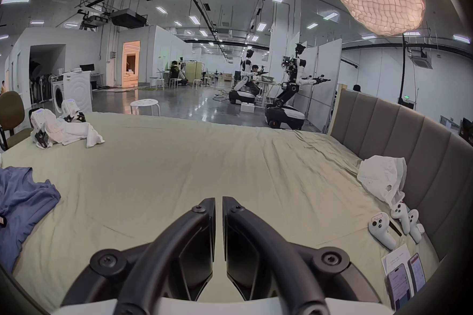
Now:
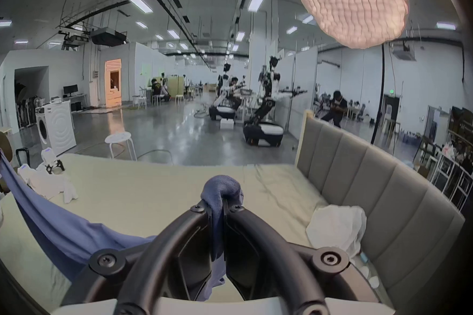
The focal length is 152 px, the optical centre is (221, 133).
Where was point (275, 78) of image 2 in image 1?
[301, 64]
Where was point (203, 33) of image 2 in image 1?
[223, 23]
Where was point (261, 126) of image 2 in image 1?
[284, 109]
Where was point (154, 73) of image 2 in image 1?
[172, 57]
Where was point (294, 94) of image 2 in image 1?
[318, 81]
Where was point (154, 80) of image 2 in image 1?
[174, 63]
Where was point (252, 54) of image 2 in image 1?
[273, 45]
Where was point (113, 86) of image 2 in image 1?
[128, 70]
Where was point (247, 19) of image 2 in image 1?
[270, 10]
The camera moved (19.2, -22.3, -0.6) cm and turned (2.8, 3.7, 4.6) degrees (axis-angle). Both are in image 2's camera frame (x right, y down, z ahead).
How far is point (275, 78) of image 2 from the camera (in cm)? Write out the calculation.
In image 1: (301, 64)
Lens distortion: too large to triangulate
Depth: about 214.1 cm
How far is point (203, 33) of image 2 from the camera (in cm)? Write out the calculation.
In image 1: (223, 23)
Lens distortion: too large to triangulate
Depth: about 667.1 cm
